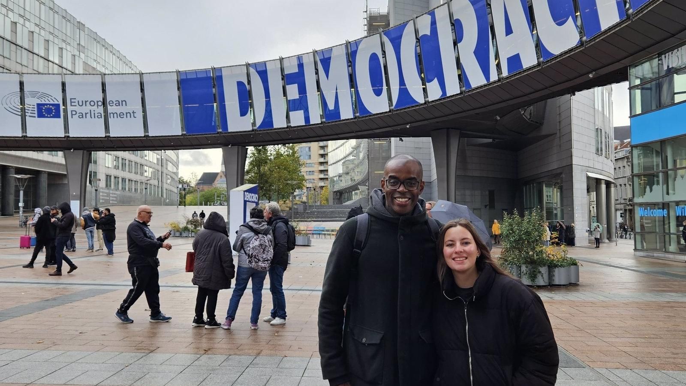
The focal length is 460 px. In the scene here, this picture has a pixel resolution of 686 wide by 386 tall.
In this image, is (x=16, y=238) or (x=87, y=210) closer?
(x=87, y=210)

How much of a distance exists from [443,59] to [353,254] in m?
22.9

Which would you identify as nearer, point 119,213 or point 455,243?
point 455,243

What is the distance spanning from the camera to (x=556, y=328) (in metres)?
6.78

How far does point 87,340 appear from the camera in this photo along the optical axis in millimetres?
6012

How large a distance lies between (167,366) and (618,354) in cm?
522

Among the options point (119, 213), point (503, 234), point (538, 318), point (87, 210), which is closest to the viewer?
point (538, 318)

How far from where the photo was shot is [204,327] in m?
6.83

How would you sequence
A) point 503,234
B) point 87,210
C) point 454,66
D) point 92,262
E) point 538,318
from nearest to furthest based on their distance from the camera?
1. point 538,318
2. point 503,234
3. point 92,262
4. point 87,210
5. point 454,66

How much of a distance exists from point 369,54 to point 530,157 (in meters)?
19.8

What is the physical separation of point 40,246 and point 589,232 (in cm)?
3997

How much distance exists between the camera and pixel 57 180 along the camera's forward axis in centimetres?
6197

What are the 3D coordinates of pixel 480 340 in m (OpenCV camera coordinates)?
(0.65, 0.70, 2.20)

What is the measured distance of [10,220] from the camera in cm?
4531

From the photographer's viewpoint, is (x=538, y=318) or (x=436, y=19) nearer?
(x=538, y=318)

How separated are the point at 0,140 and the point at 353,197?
172ft

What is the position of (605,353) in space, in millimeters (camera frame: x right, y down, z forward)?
(3170, 1933, 5590)

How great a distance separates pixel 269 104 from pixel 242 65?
119 inches

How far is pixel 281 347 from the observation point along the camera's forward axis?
19.1 ft

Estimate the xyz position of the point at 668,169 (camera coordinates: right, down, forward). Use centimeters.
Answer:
(1352, -99, 1925)

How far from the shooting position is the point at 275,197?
216 feet

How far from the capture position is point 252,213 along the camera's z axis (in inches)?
281

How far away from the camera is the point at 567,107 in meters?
31.8
